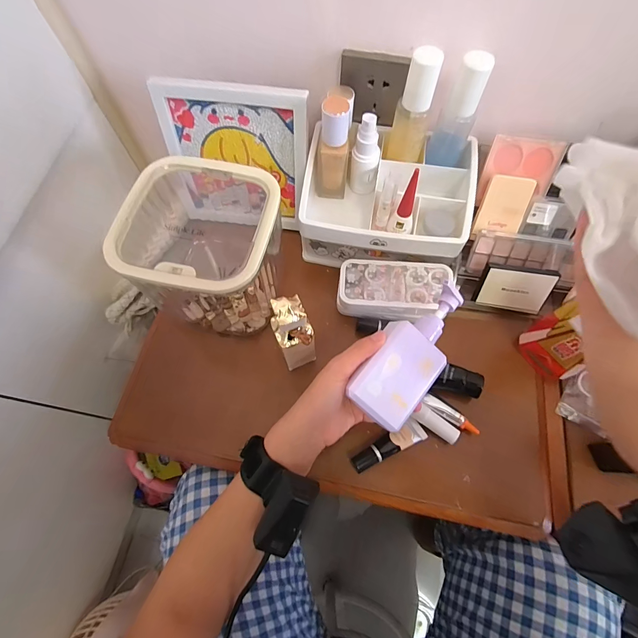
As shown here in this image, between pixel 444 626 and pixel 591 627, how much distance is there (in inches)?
6.23

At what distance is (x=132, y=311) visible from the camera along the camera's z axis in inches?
19.13

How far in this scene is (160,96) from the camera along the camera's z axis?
376 mm

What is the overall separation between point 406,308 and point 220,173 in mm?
258

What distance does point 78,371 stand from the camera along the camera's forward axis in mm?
481

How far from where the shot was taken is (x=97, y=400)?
20.40 inches

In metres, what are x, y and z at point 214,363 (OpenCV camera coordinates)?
(-0.130, 0.055, 0.415)

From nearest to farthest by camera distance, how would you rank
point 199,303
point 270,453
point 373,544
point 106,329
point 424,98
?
point 270,453 < point 424,98 < point 199,303 < point 106,329 < point 373,544

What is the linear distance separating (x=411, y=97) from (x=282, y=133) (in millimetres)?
149

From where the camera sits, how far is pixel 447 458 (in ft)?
1.194

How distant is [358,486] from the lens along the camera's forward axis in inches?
14.39

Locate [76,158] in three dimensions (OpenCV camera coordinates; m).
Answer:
(-0.315, -0.209, 0.433)

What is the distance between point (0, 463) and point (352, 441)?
1.424 feet

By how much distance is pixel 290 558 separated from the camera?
398 mm

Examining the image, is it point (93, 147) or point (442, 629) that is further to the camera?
point (93, 147)

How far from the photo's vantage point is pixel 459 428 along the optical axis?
0.363m

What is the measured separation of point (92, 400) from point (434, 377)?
500 millimetres

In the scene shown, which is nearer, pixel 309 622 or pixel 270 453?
pixel 270 453

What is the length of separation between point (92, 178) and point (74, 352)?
9.71 inches

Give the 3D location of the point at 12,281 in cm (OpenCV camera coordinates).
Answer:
(-32.6, -4.0, 35.6)

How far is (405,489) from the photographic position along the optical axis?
0.362 m

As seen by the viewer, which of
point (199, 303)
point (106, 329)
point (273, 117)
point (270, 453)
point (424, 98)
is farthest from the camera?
point (106, 329)

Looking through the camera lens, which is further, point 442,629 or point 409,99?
point 442,629
